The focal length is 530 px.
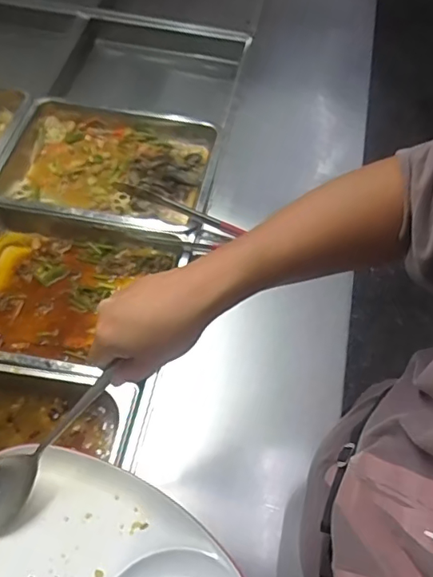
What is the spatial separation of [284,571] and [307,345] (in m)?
0.284

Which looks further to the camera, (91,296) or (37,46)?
(37,46)

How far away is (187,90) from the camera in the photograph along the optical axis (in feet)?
3.981

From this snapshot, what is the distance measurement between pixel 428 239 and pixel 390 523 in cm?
20.4

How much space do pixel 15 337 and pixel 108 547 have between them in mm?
377

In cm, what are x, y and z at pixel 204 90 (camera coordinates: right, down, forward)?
(-2.6, -44.5, 120.3)

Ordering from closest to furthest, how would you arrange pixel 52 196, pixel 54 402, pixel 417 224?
pixel 417 224 < pixel 54 402 < pixel 52 196

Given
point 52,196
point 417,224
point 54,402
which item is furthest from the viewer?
point 52,196

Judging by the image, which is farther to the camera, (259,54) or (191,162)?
(259,54)

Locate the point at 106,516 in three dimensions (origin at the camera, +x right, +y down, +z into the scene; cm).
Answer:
(-11.1, 23.3, 53.8)

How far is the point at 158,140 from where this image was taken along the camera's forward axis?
99.0cm

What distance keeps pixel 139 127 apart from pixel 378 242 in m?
0.691

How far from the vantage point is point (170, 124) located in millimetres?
987

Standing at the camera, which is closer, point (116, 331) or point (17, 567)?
point (116, 331)

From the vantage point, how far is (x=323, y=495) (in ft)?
1.494

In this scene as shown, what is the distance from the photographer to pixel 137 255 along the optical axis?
0.845m

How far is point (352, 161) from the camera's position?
119.3cm

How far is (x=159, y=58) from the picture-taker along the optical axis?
1.191 meters

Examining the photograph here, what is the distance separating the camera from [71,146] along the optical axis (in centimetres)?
98.7

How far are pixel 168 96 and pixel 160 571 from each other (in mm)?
1037

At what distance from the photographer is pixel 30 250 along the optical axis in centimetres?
86.5

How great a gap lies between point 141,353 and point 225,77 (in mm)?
913

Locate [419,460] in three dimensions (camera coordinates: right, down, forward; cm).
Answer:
(14.1, 12.0, 35.1)
